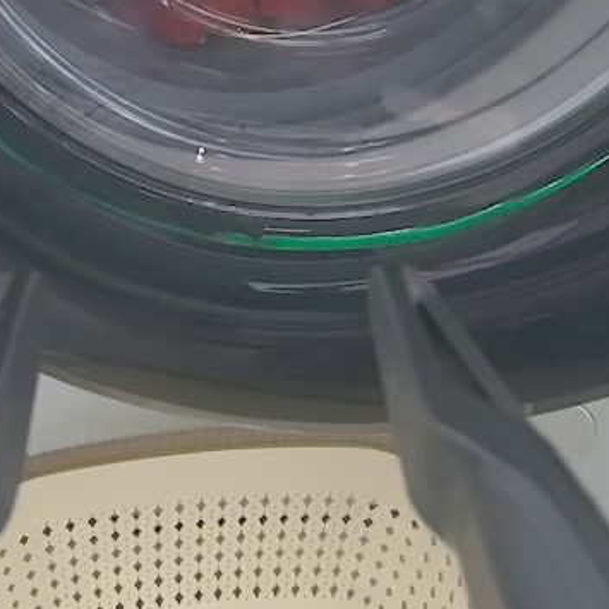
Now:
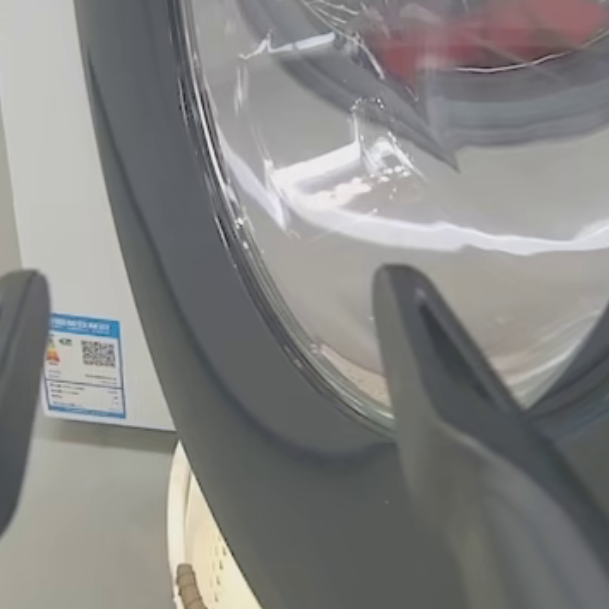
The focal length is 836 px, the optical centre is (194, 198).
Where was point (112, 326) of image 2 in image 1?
out of view
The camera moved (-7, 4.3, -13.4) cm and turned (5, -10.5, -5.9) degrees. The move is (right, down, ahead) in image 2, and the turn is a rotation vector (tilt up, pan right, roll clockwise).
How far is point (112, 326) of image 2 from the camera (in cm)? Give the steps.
Match in image 1: out of view, so can't triangulate
Depth ≈ 56.8 cm
